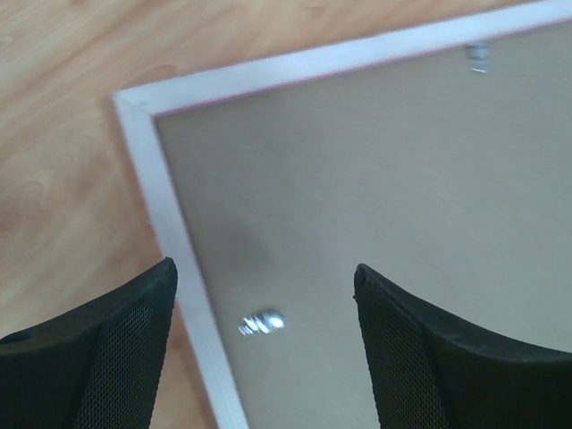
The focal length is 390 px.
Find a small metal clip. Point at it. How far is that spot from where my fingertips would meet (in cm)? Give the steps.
Where the fingertips would meet: at (263, 266), depth ≈ 14.9 cm
Small metal clip: at (477, 49), depth ≈ 23.2 cm
Forward = object depth - fingertip depth = 23.2 - 14.9 = 8.3 cm
Right of the fingertips ≈ 13.0 cm
Down from the fingertips ≈ -12.1 cm
Straight-line distance = √(forward² + right² + down²) = √(8.3² + 13.0² + (-12.1)²) = 19.6 cm
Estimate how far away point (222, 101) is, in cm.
19.7
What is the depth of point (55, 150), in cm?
18.6
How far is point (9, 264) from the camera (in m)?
0.183
